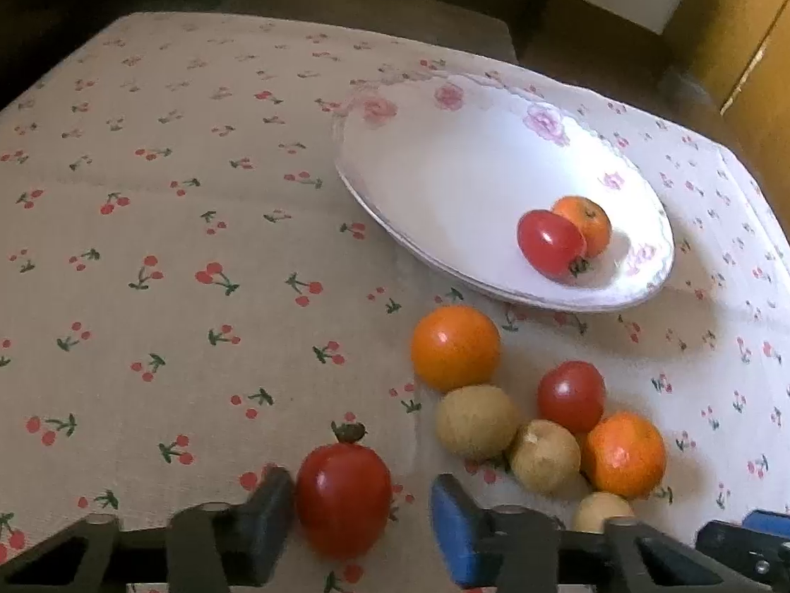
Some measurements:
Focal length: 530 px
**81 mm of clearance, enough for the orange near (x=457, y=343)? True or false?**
true

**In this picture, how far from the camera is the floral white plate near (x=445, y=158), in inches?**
11.0 in

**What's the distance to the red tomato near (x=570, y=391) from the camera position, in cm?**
19.4 cm

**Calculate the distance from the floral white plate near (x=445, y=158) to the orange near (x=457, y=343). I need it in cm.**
14.4 cm

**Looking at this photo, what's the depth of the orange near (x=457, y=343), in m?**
0.186 m

